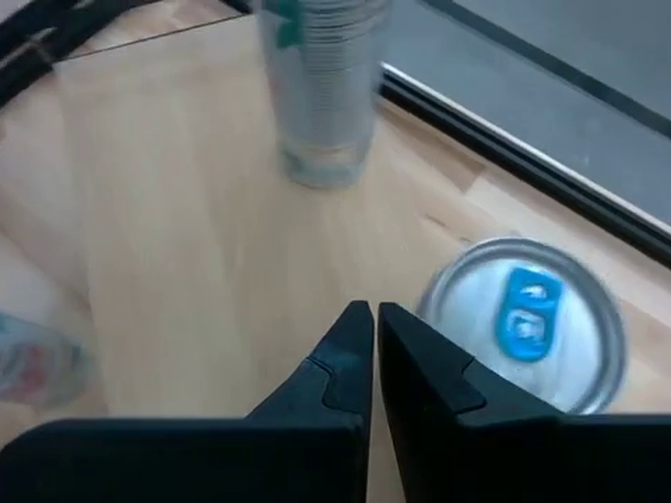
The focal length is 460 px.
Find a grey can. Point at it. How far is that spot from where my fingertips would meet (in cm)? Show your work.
Where the fingertips would meet: at (384, 325), depth ≈ 10.9 cm
Grey can: at (520, 306), depth ≈ 11.8 cm
Forward = object depth - fingertip depth = 11.8 - 10.9 = 0.9 cm
Right of the fingertips ≈ 3.6 cm
Down from the fingertips ≈ -0.3 cm
Straight-line distance = sqrt(forward^2 + right^2 + down^2) = sqrt(0.9^2 + 3.6^2 + (-0.3)^2) = 3.7 cm
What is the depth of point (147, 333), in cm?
24.8
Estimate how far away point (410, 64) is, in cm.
161.4
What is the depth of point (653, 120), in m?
1.515
